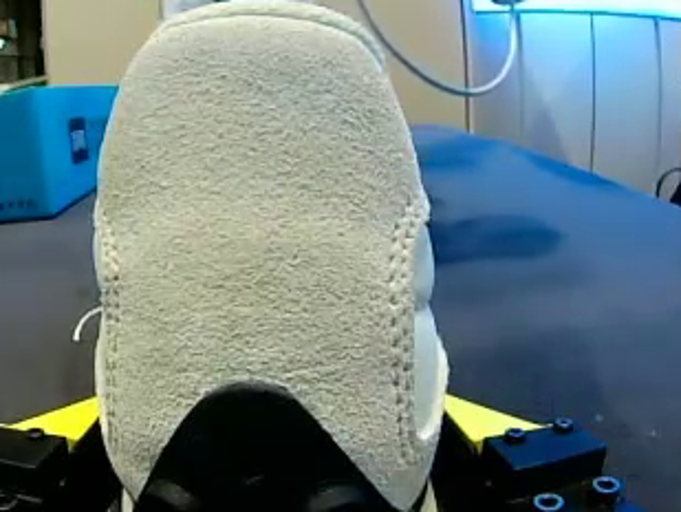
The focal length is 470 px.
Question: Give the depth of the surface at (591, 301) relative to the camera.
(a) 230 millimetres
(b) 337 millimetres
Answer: a

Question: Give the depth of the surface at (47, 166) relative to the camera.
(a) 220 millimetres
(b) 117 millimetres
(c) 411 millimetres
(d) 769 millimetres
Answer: c

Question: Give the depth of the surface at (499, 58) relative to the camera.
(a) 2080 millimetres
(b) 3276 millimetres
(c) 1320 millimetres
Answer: a

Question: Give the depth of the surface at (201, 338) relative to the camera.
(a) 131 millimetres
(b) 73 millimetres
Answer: b

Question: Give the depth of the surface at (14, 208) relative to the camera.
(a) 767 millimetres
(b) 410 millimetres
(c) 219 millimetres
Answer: b

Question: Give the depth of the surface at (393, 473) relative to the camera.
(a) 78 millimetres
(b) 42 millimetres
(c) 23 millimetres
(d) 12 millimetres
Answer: a

